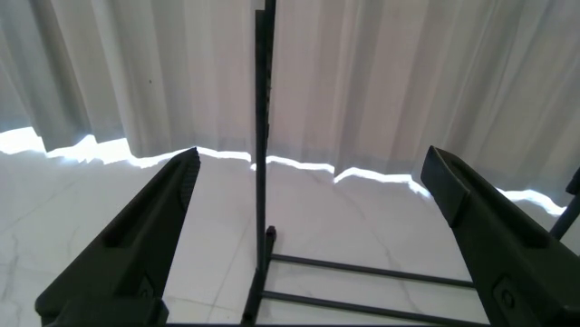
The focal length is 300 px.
(1) Of the surface at x=288, y=272 and the surface at x=338, y=35, which is a longer way from the camera? Answer in a sentence.
Solution: The surface at x=338, y=35 is the more distant one.
(2) Of the surface at x=399, y=168 and the surface at x=413, y=69, which is a longer way from the camera? Answer in a sentence.
Solution: The surface at x=399, y=168 is the more distant one.
(3) Of the surface at x=200, y=76 and the surface at x=488, y=44, which is a longer way from the camera? Answer in a sentence.
Solution: The surface at x=200, y=76 is the more distant one.
(4) 100 inches: is the surface at x=139, y=49 farther than that from the camera? Reply YES or NO.
Solution: NO
